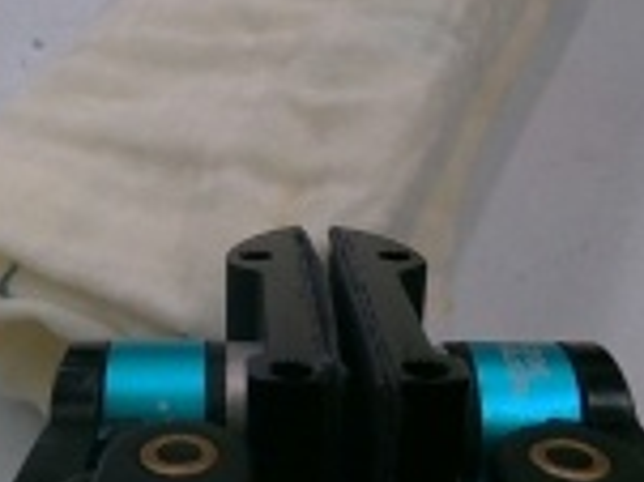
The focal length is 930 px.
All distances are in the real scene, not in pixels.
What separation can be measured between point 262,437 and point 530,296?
0.088 metres

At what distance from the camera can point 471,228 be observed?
0.538ft

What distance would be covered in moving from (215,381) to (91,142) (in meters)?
0.081

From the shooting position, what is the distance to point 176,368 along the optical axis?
8.4cm

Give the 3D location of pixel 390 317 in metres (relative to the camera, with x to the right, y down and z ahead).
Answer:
(0.006, 0.007, 0.089)

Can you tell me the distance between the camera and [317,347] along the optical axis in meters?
0.085

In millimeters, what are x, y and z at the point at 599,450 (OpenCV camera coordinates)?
(21, 16, 75)

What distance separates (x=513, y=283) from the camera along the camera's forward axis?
0.519ft

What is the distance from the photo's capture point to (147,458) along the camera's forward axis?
7.0cm

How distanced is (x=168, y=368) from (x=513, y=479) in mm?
32

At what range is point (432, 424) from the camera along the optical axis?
79 millimetres

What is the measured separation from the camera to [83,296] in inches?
4.84

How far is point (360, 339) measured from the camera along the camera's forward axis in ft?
0.290

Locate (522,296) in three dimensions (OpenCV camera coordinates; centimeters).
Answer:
(3.2, 0.9, 15.7)

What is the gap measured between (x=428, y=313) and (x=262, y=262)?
50 millimetres

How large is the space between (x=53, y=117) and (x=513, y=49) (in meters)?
0.091

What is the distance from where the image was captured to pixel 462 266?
0.520 ft

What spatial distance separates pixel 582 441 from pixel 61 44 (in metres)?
0.138
